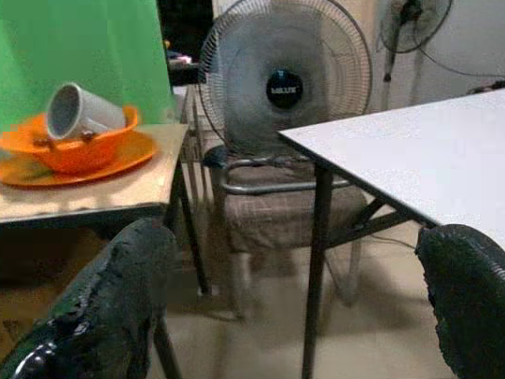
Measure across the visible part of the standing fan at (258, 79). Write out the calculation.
True size ≈ 42.8 cm
Opposite edges: (204, 109), (358, 25)
Apparent size = √((358 − 204)² + (109 − 25)²) = 175 px
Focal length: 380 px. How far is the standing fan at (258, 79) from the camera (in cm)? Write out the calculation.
Depth = focal length × true size / apparent size = 380 × 42.8 / 175 = 92.9 cm
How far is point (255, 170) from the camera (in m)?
1.103
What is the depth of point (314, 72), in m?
0.914
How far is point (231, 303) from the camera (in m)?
1.132
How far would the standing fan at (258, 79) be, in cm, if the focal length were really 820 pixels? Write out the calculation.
Depth = focal length × true size / apparent size = 820 × 42.8 / 175 = 200.5 cm
